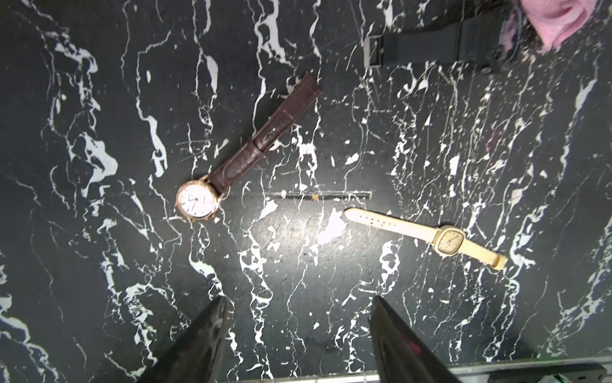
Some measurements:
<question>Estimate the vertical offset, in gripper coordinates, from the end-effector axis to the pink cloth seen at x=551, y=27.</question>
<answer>0.121 m up</answer>
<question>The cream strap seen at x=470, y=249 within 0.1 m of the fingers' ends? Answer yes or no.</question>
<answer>No</answer>
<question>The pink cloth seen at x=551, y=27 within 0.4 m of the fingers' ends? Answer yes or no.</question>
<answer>Yes</answer>
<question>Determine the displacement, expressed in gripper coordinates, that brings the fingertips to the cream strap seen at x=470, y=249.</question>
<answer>0.205 m to the right, 0.091 m down, 0.138 m forward</answer>
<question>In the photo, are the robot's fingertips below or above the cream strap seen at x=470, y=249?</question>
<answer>Below</answer>
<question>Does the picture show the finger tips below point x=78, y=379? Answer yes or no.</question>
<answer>No</answer>
